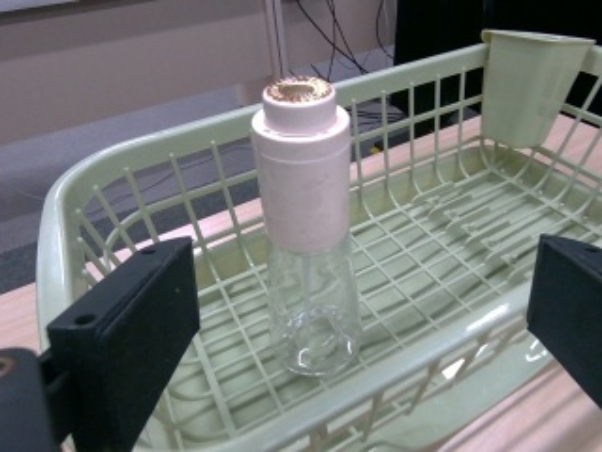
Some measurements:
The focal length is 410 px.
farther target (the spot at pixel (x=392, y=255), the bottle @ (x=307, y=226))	the spot at pixel (x=392, y=255)
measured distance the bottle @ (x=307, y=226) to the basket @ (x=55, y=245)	12.0 centimetres
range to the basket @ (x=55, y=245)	20.2 centimetres
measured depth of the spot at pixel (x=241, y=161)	175.0 centimetres
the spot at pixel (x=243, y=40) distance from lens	144.5 centimetres
